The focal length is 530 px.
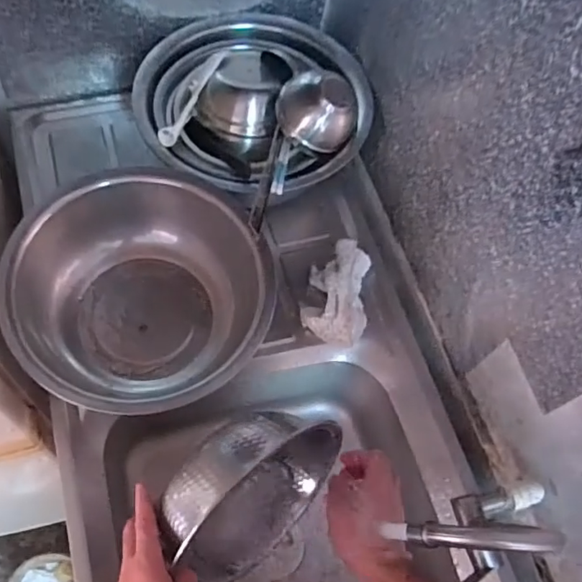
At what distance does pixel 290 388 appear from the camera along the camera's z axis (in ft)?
2.518

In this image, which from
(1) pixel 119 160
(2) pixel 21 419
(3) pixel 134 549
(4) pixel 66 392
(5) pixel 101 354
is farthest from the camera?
(1) pixel 119 160

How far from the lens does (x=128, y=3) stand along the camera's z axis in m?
0.852

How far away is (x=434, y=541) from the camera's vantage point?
1.381 ft

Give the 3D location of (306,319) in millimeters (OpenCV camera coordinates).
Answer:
(17, 45, 766)

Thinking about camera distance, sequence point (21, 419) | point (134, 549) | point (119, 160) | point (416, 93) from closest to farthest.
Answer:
1. point (134, 549)
2. point (21, 419)
3. point (416, 93)
4. point (119, 160)

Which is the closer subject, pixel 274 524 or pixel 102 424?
pixel 274 524

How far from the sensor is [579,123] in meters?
0.537

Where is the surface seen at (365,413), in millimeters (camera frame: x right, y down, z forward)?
(111, 193, 828)

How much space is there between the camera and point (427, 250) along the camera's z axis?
788 mm

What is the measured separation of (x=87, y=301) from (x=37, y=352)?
0.144 m

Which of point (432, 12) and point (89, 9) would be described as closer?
point (432, 12)

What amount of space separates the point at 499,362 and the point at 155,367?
16.73 inches

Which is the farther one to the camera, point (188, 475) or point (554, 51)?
point (554, 51)

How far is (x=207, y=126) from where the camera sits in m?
0.834

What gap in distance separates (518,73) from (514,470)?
1.402 ft

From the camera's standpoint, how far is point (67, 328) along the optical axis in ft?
2.272

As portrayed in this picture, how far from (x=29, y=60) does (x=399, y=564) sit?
87.1 cm

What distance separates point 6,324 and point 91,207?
0.180 meters

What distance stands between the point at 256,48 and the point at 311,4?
0.545 feet

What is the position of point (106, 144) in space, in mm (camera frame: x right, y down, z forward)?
(-301, -228, 875)

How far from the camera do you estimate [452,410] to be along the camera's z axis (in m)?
0.761

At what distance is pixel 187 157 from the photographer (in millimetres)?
796
